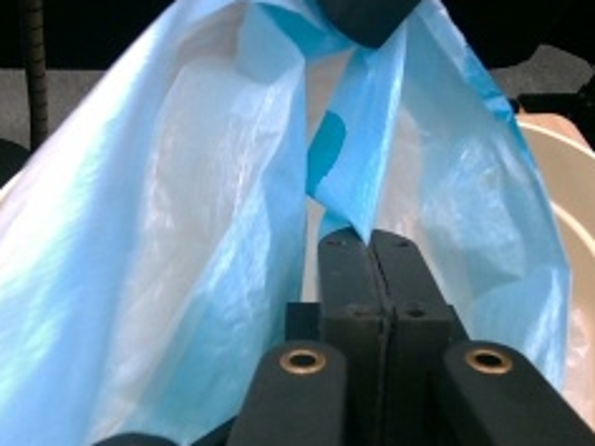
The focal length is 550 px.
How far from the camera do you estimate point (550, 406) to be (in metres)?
0.061

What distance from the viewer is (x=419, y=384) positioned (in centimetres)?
7.9

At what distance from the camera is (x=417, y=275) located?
0.301 feet

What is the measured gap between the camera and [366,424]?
0.081 meters

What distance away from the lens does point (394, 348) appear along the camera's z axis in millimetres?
79

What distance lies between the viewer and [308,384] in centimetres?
6.8

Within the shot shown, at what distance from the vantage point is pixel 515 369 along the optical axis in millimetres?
69

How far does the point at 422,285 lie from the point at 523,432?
3.4 cm

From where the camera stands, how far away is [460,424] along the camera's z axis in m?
0.064

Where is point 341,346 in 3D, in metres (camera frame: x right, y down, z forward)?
(0.007, 0.018, 0.080)

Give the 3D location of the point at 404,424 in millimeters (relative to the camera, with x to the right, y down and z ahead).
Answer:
(16, 30, 80)

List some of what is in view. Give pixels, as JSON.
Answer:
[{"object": "bag", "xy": [162, 248]}]
